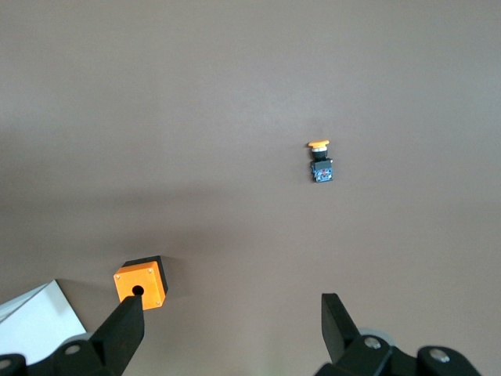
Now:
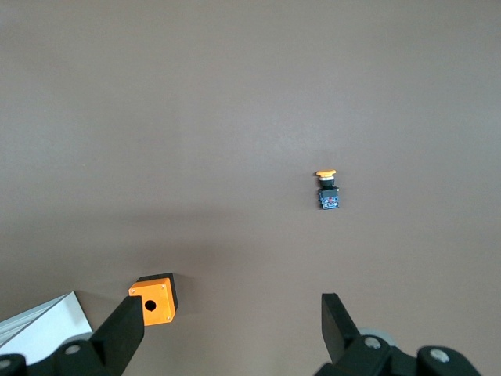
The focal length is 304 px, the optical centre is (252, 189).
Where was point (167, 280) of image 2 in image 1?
[155, 263]
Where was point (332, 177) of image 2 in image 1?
[325, 148]
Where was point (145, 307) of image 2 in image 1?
[132, 293]
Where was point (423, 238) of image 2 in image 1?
[419, 208]
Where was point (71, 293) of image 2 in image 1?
[52, 282]
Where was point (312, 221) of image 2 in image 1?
[305, 195]
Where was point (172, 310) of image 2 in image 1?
[162, 294]
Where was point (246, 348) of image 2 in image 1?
[241, 329]
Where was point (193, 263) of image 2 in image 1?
[181, 245]
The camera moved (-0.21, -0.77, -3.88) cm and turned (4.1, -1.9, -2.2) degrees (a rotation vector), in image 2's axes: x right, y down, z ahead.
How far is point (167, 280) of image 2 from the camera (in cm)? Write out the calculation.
Match in image 1: (155, 263)
Lens distortion: small
With the camera's turn undone = (155, 263) rotated by (-4.1, 1.9, 2.2) degrees = (161, 282)
Parallax in x = 161 - 167 = -6 px, too small to triangulate
Estimated depth ~ 59.7 cm
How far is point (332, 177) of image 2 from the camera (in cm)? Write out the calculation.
Match in image 1: (325, 148)
Lens distortion: small
With the camera's turn undone = (325, 148) rotated by (-4.1, 1.9, 2.2) degrees = (336, 173)
Parallax in x = 336 - 332 = 4 px, too small to triangulate
Estimated depth ~ 60.8 cm
